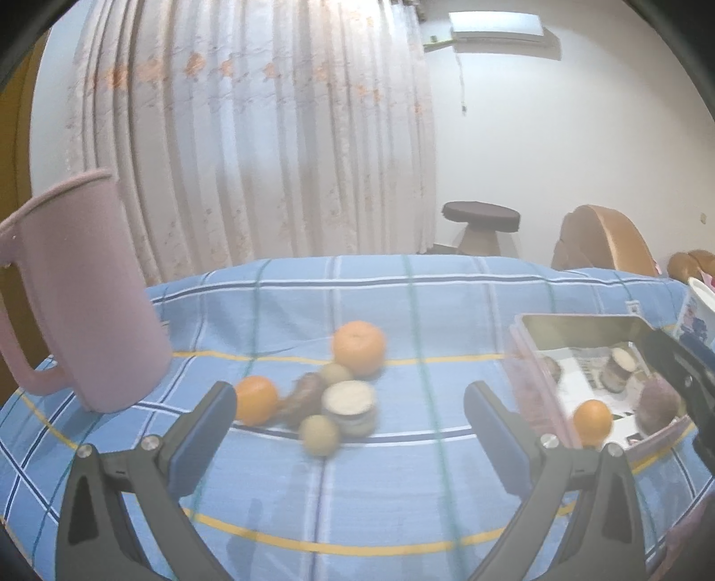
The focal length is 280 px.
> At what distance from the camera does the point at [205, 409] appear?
approximately 8.2 cm
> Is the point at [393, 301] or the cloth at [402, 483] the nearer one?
the cloth at [402, 483]
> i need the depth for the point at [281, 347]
approximately 25.5 cm
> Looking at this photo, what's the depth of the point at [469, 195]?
approximately 211.8 cm
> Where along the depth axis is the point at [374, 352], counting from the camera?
approximately 21.6 cm
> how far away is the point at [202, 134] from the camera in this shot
approximately 67.1 cm
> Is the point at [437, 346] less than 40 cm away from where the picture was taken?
yes
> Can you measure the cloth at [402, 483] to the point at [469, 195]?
approximately 248.2 cm
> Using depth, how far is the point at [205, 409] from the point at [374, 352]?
approximately 15.2 cm
